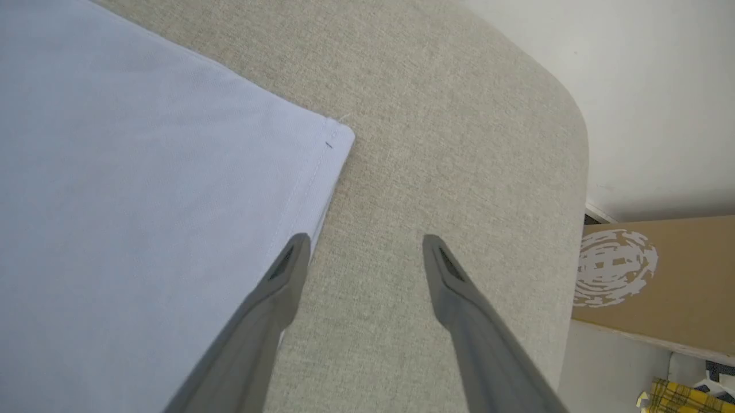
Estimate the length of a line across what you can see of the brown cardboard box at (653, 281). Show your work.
Actual size ≈ 24.3 cm
Edge pixels: (653, 221), (653, 342)
Apparent size = 342 - 221 = 121 px
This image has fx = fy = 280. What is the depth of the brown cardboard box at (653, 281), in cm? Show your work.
Depth = focal length × actual size / apparent size = 280 × 24.3 / 121 = 56.2 cm
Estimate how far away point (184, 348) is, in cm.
13.1
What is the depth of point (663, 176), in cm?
52.7
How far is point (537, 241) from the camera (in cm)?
23.1
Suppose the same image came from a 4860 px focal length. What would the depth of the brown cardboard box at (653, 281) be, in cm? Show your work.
Depth = focal length × actual size / apparent size = 4860 × 24.3 / 121 = 976.0 cm
